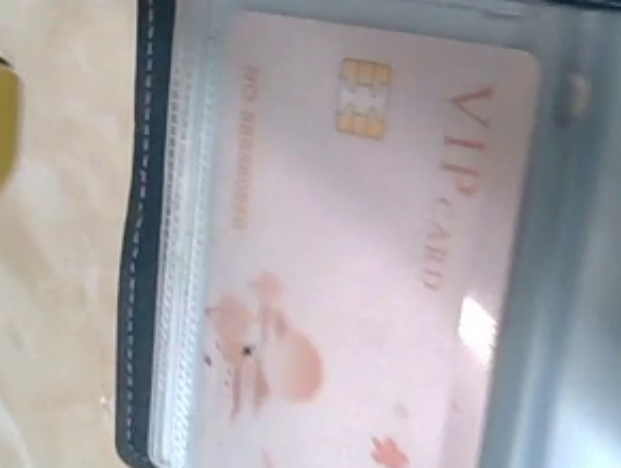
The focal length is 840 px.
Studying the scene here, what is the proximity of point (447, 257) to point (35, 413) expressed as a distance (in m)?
0.12

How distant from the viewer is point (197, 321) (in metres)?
0.17

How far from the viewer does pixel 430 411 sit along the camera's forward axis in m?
0.13

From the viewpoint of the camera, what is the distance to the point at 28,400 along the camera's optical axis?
0.686 ft

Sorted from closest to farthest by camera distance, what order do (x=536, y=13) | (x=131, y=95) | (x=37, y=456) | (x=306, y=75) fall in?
(x=536, y=13), (x=306, y=75), (x=131, y=95), (x=37, y=456)

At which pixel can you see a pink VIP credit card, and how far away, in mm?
(346, 291), 140 mm

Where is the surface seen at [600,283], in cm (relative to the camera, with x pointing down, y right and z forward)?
(0.7, 4.3, 12.1)

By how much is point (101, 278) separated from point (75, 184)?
0.02 metres

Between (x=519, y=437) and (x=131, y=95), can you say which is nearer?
(x=519, y=437)

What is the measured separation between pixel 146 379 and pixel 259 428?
3.2 centimetres

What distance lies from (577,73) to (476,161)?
19 millimetres

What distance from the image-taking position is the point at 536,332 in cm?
12.9

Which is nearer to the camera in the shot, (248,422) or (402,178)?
(402,178)

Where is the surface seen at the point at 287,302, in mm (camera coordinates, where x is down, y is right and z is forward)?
(12, -4, 150)

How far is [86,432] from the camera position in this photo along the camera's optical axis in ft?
0.65

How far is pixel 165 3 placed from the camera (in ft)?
0.52

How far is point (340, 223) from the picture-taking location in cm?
14.0

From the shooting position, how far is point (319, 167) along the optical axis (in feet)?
0.46
